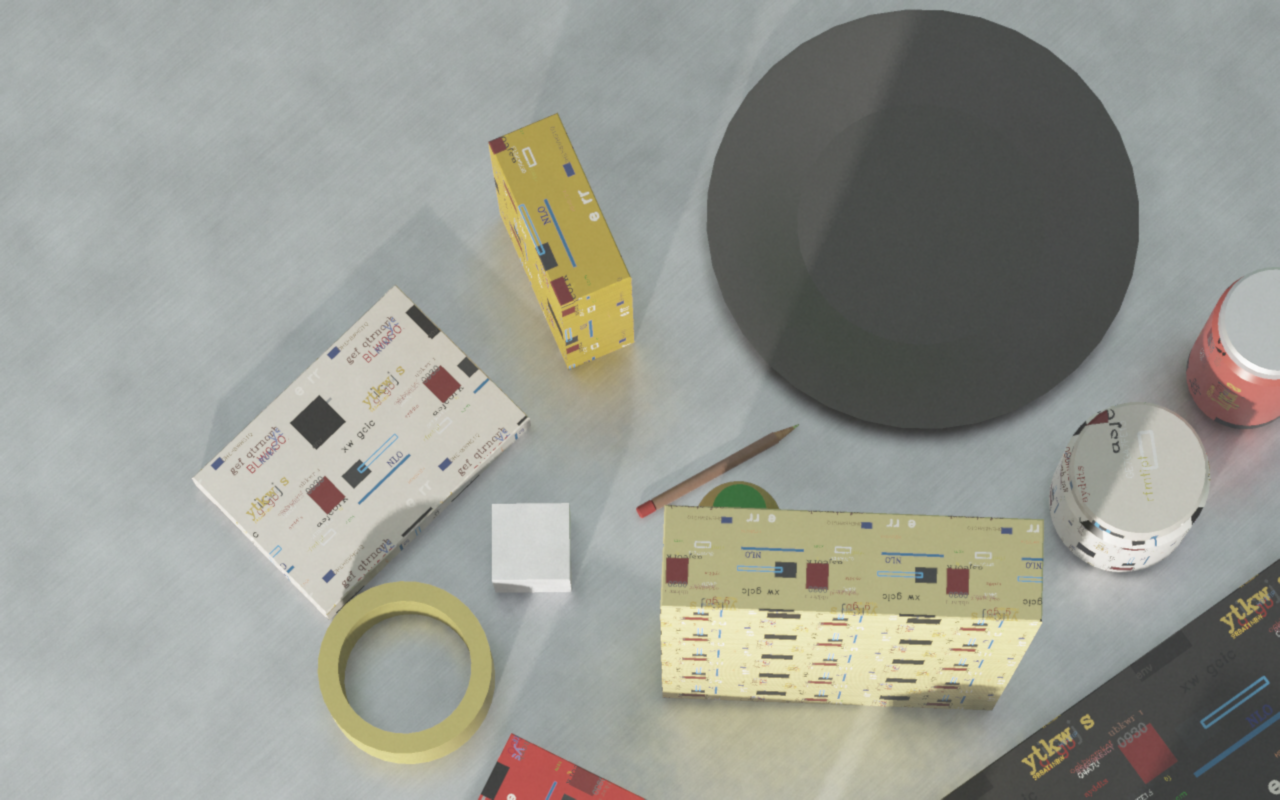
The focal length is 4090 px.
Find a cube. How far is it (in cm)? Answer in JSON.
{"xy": [531, 547], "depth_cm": 234.4}
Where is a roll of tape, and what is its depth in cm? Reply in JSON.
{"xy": [380, 610], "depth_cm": 234.7}
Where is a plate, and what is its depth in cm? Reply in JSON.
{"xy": [923, 219], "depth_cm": 242.3}
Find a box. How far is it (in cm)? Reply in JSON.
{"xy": [563, 241], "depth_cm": 225.9}
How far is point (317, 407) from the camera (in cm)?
238.2
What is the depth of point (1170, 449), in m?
2.291
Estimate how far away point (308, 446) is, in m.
2.378
